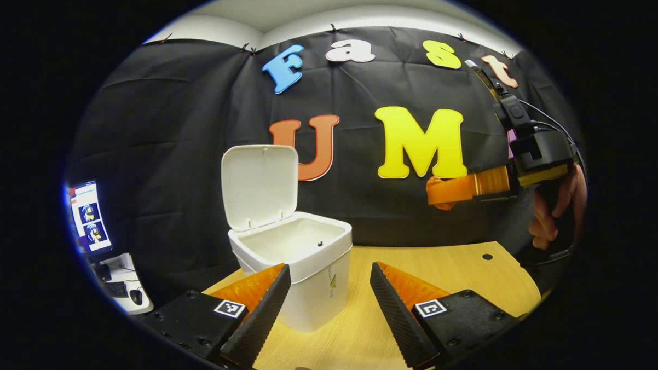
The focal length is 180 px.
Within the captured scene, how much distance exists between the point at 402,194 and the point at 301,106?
556mm

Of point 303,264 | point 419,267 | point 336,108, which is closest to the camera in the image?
point 303,264

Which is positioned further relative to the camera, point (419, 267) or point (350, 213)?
point (350, 213)

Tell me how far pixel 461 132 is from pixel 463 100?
181 mm

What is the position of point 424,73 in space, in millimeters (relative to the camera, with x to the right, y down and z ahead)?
(383, -530, 500)

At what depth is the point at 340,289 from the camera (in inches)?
11.86

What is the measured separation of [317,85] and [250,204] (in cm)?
61.9

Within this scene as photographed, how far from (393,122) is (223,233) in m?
0.924

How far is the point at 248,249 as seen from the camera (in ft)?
0.783

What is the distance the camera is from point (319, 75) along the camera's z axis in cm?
62.9

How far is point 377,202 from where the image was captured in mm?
590

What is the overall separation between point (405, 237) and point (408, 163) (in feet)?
1.054

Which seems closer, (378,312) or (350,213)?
(378,312)

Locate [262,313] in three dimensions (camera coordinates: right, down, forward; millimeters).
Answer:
(-38, 79, 66)

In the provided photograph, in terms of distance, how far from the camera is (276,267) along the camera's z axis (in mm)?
126

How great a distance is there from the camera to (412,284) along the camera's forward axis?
0.298 feet

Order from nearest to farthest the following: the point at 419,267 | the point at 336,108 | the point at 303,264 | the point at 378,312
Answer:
1. the point at 303,264
2. the point at 378,312
3. the point at 419,267
4. the point at 336,108

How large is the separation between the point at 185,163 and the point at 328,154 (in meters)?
0.637

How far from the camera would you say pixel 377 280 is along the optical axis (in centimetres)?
11.3

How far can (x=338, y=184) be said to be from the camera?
625mm

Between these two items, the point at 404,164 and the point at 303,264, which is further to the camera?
the point at 404,164

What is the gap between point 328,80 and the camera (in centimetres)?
62.1

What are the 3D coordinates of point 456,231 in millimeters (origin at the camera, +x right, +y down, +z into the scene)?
(497, 199, 531)
